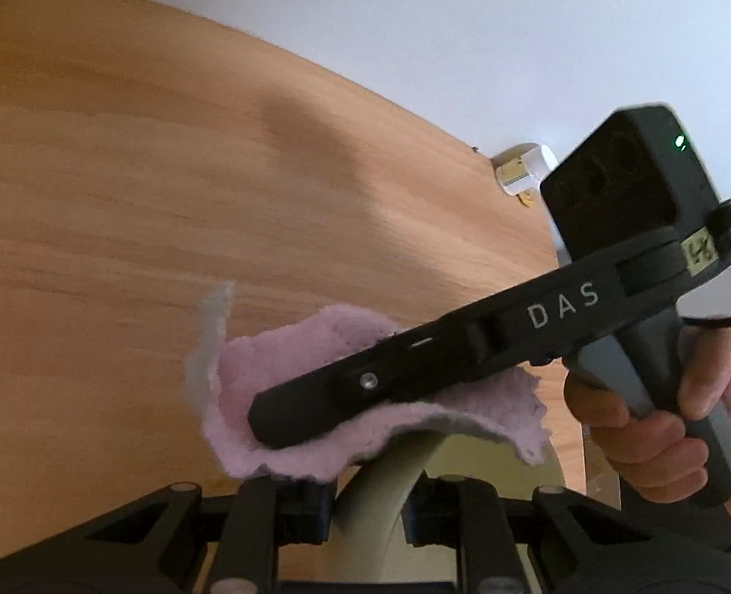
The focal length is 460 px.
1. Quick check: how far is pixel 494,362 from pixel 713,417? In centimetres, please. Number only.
11.9
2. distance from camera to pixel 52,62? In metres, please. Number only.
0.216
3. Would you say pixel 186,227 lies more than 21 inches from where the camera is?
Nope
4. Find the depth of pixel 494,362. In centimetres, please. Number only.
10.8
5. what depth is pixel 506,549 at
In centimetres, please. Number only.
6.6
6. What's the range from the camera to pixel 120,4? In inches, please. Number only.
10.2
